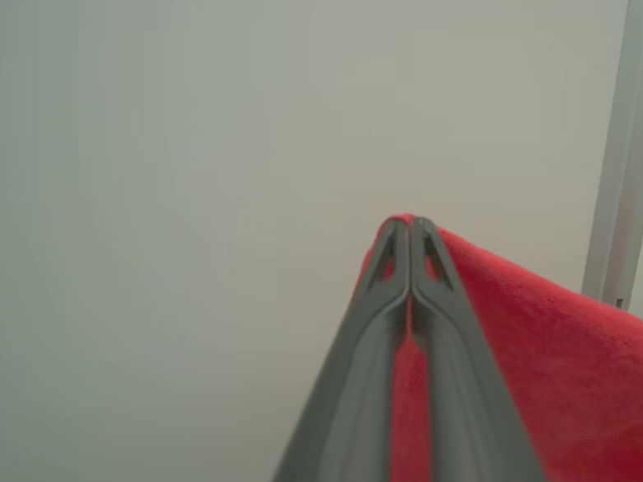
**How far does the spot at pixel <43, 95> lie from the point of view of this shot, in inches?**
about 12.4 inches

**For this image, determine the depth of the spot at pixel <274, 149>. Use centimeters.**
about 34.4 centimeters

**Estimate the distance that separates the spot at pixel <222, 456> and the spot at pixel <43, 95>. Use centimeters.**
about 31.5 centimeters

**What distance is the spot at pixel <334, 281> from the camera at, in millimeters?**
about 345 millimeters

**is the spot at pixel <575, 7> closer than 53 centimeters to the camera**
yes

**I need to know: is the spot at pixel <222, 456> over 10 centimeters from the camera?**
yes

